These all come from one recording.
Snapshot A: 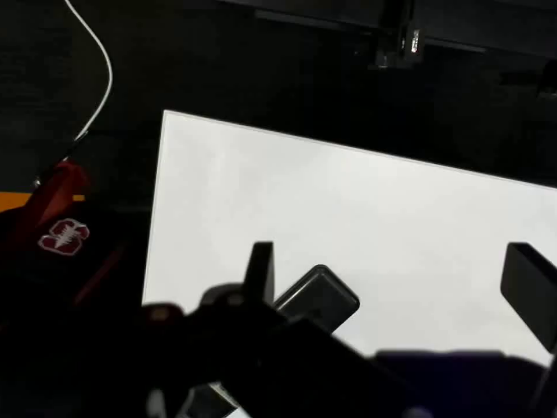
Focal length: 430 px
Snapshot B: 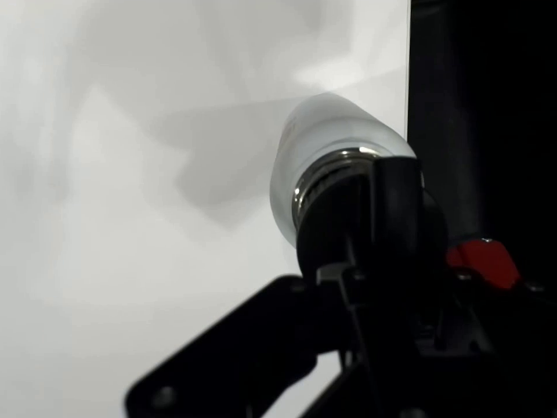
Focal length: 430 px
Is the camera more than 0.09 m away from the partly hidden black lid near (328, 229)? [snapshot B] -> Yes.
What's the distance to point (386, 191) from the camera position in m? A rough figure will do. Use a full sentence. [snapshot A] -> The distance between the lens and point (386, 191) is 0.54 m.
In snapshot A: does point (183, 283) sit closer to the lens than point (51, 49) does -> Yes.
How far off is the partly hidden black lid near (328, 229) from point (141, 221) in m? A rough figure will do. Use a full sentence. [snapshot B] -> The actual distance between point (141, 221) and the partly hidden black lid near (328, 229) is close to 0.33 m.
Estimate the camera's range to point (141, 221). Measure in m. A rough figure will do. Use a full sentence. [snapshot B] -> Relative to the camera, point (141, 221) sits at a depth of 0.47 m.
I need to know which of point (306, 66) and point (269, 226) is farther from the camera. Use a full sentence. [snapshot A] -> Of the pair point (306, 66) and point (269, 226), the one farther out is point (306, 66).
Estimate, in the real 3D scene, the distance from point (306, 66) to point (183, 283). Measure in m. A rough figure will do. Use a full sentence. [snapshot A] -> In the real scene, point (306, 66) and point (183, 283) are separated by 0.86 m, point to point.
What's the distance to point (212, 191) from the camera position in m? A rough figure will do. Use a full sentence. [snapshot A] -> Point (212, 191) sits 0.54 m from the camera.
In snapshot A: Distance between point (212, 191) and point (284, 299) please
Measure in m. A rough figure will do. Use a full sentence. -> The segment joining point (212, 191) and point (284, 299) has a length of 0.17 m.
